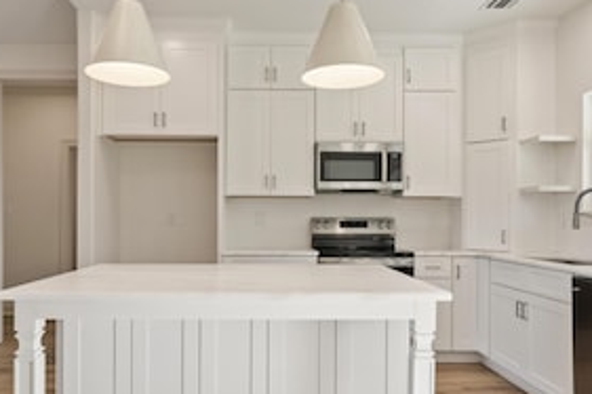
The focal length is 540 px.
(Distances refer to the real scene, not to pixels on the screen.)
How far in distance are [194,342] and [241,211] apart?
2.49 m

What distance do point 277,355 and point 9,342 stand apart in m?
3.59

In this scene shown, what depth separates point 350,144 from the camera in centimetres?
438

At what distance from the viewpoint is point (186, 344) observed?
2215 millimetres

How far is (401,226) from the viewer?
15.5 ft

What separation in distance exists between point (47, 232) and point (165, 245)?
7.22 ft

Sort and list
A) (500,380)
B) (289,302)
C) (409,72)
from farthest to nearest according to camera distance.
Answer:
(409,72) > (500,380) > (289,302)

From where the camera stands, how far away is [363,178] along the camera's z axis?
172 inches

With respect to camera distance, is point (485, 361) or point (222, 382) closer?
point (222, 382)

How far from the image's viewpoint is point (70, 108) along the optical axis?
6.19 metres

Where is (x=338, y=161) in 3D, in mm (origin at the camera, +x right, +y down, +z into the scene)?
(323, -280, 4356)

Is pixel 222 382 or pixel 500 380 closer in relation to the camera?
pixel 222 382

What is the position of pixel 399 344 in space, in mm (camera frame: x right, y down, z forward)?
(428, 629, 2278)

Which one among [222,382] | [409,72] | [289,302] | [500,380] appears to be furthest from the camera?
[409,72]

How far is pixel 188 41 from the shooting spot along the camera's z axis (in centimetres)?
414

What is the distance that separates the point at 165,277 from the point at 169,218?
270cm

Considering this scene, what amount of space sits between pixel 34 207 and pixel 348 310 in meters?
5.45

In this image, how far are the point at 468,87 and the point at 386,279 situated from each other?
2.69 meters

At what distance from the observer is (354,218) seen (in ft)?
15.4

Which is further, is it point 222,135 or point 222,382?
point 222,135

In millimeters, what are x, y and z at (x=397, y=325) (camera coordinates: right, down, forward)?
(421, 551, 2289)

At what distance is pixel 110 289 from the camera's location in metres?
1.88

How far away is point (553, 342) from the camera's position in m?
3.15
